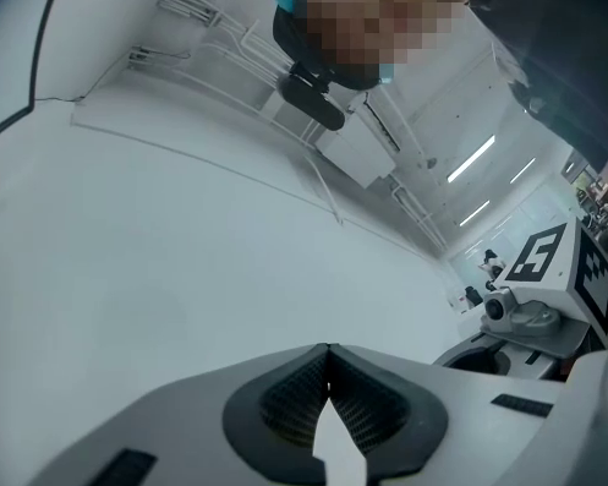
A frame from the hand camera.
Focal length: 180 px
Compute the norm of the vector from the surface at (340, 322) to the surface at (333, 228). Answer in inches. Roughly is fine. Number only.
27
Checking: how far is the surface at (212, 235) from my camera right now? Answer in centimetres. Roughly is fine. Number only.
57
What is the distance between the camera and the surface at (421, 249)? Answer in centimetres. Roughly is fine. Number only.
348
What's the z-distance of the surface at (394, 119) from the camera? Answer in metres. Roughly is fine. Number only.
1.78
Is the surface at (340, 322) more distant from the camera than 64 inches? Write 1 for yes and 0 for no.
0
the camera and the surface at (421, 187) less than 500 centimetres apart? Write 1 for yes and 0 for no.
1
